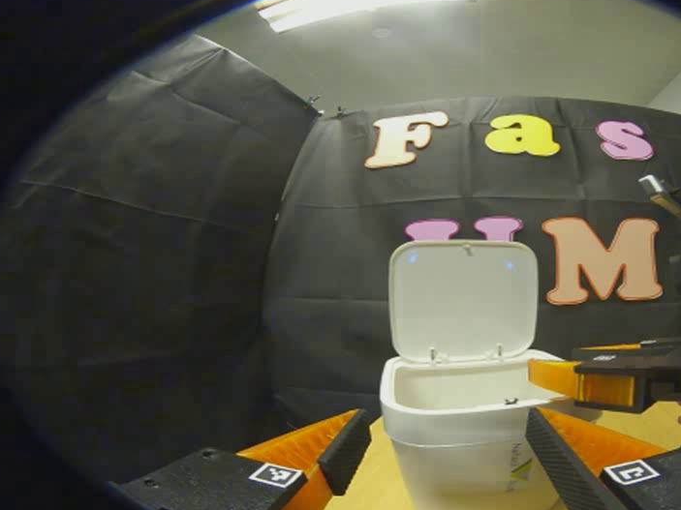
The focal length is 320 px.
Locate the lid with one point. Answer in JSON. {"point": [464, 299]}
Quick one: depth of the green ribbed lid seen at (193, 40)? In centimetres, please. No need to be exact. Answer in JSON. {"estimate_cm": null}
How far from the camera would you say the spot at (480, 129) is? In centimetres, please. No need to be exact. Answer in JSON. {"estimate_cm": 87}
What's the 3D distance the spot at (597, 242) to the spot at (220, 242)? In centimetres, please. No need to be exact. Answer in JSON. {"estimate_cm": 102}
